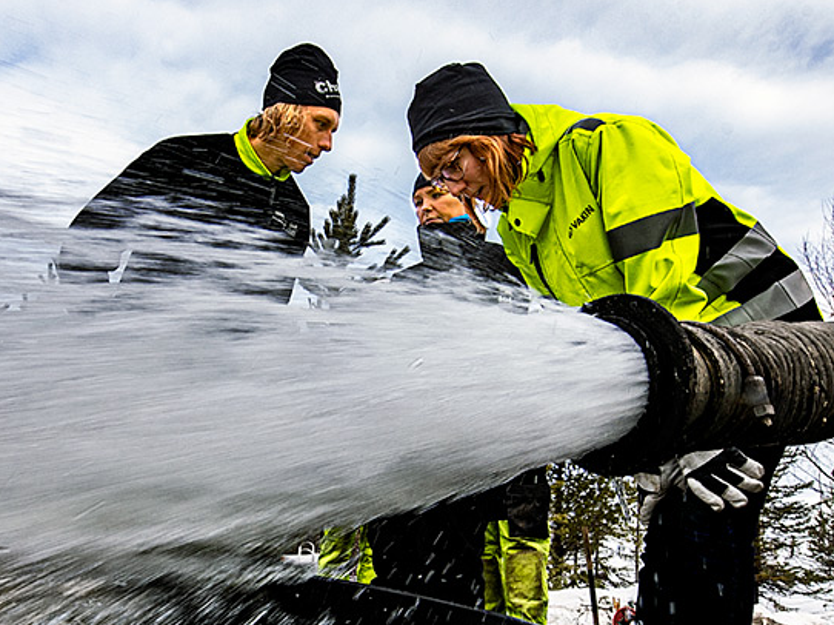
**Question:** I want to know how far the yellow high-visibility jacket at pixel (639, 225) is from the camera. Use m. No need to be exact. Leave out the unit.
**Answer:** 1.9

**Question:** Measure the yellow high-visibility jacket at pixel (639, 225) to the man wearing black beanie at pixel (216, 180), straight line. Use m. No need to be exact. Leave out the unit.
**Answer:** 1.0

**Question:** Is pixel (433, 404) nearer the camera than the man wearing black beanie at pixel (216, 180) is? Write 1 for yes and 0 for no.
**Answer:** 1

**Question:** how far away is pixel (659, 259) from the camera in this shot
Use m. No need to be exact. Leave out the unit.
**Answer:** 1.8

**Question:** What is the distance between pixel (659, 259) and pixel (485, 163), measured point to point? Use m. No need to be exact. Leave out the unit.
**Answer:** 0.4

